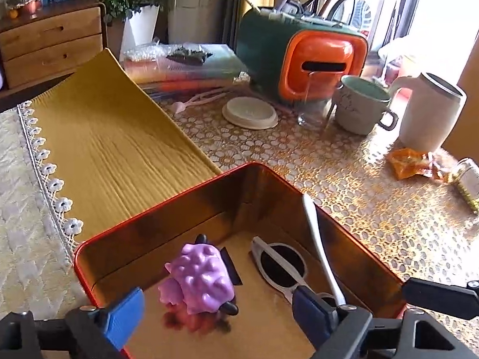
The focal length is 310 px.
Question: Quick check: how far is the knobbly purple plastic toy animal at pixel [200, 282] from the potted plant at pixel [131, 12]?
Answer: about 1.471 m

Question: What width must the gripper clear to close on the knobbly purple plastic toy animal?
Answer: about 0.046 m

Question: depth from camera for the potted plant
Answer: about 1.189 m

